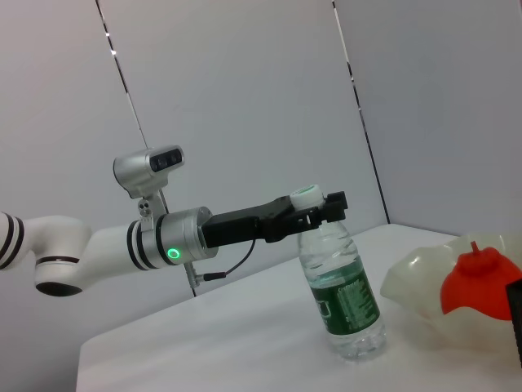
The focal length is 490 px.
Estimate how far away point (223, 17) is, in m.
0.84
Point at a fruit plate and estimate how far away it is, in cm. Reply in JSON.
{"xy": [413, 281], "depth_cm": 57.4}
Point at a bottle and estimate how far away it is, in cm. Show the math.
Pixel: (329, 255)
Opposite edges: (318, 228), (365, 355)
Size in the image = √((365 - 318)² + (355 - 228)²) = 135 px
Real size ≈ 13.7 cm
Distance from the camera = focal length · real size / size in the image = 490 · 13.7 / 135 = 49.7 cm
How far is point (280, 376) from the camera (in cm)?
52.3
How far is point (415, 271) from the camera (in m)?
0.58
